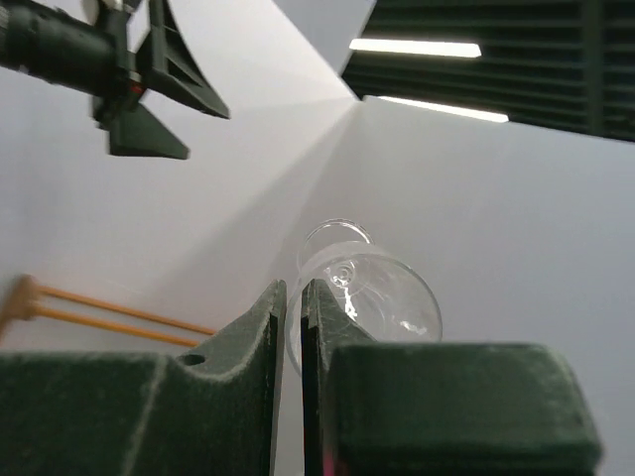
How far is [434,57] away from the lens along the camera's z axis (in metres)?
2.710

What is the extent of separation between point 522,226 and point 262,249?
556 mm

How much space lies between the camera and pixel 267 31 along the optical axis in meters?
0.752

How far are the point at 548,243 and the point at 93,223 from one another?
2.543 ft

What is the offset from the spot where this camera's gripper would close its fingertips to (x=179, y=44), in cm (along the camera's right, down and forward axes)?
(-11.8, -19.6, 20.1)

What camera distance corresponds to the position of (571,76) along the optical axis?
84.95 inches

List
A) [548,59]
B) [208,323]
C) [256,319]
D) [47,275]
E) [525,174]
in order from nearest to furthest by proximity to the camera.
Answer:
1. [256,319]
2. [47,275]
3. [525,174]
4. [208,323]
5. [548,59]

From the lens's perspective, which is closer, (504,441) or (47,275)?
(504,441)

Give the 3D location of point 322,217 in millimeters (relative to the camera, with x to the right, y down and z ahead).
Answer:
(11, -58, 947)

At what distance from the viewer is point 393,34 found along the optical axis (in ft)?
9.039

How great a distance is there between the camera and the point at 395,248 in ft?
2.682

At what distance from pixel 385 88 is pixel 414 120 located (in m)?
2.731

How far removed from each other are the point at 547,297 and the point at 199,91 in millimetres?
604

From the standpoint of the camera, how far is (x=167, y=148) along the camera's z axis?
16.57 inches

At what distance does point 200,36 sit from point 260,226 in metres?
0.404

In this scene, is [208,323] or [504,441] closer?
[504,441]

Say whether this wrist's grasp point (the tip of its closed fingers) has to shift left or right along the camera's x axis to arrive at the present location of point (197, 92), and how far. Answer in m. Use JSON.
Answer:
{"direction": "left", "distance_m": 0.102}

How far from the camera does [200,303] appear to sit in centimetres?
86.8

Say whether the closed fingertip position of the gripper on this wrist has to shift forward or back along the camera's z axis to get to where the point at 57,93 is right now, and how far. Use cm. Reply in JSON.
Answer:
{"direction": "forward", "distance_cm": 41.3}

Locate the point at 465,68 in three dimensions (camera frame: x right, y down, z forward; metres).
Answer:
(1.002, -1.174, 2.631)

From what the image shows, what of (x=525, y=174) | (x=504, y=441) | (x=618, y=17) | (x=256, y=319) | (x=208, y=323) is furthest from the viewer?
(x=618, y=17)

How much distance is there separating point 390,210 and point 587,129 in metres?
2.343

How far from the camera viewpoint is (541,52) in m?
2.136

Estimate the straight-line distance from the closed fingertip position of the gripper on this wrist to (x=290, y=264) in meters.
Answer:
0.804

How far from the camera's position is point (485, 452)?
0.029 m

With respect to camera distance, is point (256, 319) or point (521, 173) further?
point (521, 173)

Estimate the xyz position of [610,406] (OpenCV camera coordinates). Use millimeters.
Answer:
(24, 13, 31)
